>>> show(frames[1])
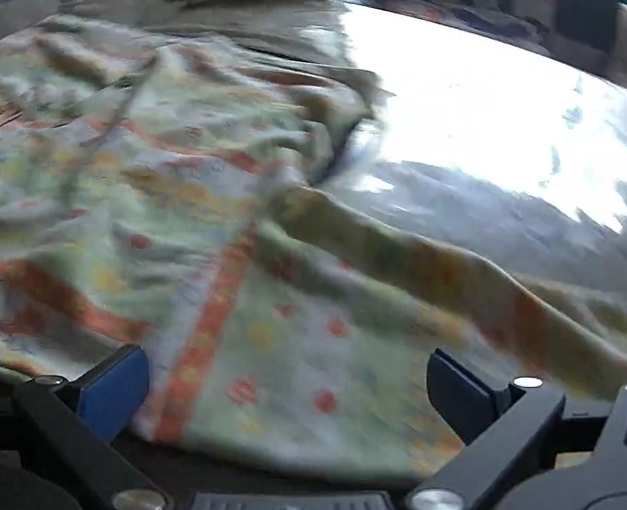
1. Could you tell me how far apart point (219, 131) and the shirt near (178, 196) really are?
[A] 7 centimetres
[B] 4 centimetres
[A] 7 centimetres
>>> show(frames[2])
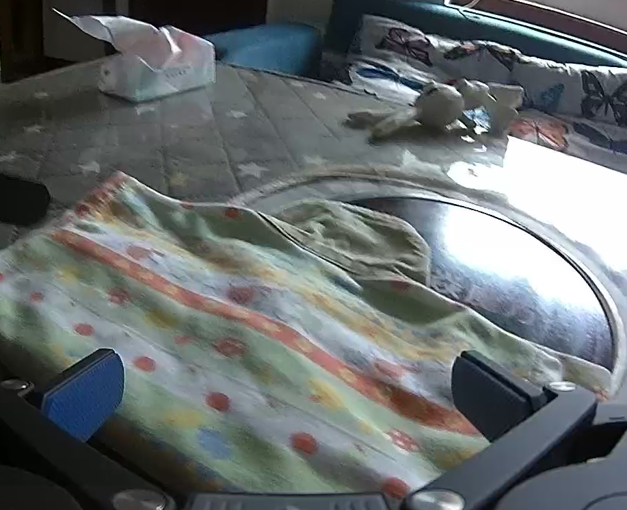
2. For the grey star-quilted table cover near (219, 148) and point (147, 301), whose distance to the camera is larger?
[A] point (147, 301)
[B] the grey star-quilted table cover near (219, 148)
[B] the grey star-quilted table cover near (219, 148)
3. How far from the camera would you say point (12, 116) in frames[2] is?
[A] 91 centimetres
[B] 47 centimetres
[B] 47 centimetres
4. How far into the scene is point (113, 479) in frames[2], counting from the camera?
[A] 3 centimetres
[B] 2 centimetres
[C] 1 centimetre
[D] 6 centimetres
[D] 6 centimetres
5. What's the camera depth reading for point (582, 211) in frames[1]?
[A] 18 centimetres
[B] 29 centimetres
[B] 29 centimetres
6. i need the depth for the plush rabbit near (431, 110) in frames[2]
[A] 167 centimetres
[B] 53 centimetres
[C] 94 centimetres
[B] 53 centimetres
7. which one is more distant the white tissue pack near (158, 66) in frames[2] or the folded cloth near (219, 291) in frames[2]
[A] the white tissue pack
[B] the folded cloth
[A] the white tissue pack
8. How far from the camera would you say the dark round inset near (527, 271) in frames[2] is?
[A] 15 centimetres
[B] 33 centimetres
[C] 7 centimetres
[B] 33 centimetres
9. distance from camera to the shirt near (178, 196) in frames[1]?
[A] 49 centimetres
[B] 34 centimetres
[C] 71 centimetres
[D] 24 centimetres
[D] 24 centimetres
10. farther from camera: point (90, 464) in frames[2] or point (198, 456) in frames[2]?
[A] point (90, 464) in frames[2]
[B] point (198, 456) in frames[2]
[B] point (198, 456) in frames[2]
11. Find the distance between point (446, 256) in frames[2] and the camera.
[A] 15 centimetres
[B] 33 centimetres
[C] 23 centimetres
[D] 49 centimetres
[B] 33 centimetres
